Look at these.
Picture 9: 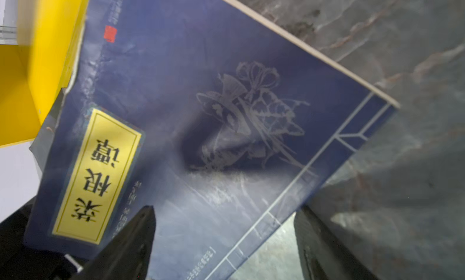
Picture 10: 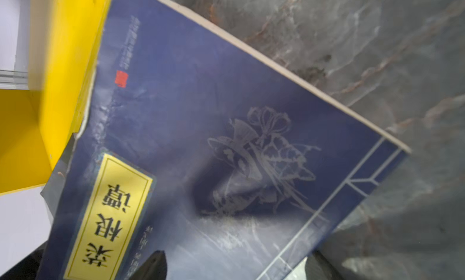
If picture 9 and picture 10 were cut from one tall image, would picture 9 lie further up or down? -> down
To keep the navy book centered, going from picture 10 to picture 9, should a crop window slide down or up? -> up
